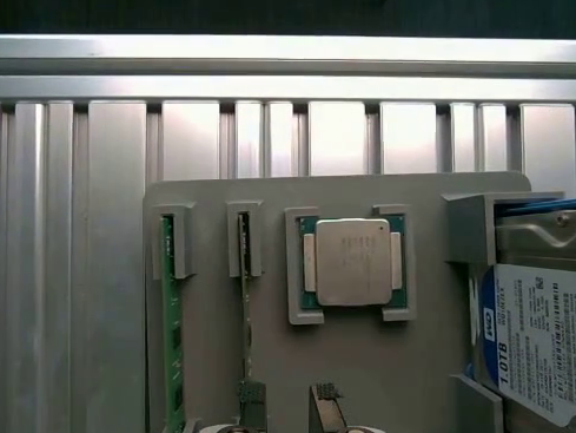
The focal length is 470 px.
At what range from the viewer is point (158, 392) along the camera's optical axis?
23.7cm

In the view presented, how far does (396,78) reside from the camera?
10.32 inches

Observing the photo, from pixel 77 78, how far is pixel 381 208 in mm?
177

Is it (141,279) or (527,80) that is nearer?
(141,279)

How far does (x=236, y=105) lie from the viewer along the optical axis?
0.254m

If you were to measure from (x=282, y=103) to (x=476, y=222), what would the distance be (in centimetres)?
11.8

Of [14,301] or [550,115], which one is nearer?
[14,301]

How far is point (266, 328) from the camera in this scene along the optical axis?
9.44 inches

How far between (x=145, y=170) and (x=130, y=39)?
0.073 m

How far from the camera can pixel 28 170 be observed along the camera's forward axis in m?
0.243

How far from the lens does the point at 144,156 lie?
24.8 cm

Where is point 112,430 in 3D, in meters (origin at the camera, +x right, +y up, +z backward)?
(-0.093, -0.113, -0.237)

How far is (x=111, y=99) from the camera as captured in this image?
0.249 meters

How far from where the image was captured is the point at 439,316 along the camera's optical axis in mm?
249

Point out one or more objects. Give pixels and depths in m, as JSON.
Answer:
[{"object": "hard drive", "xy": [555, 347], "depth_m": 0.177}, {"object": "grey holder", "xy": [278, 198], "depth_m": 0.245}, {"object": "silver processor", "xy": [352, 261], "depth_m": 0.232}]

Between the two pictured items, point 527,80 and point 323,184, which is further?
point 527,80

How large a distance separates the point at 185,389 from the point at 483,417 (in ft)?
0.479

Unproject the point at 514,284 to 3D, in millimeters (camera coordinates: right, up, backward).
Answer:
(97, -29, -203)
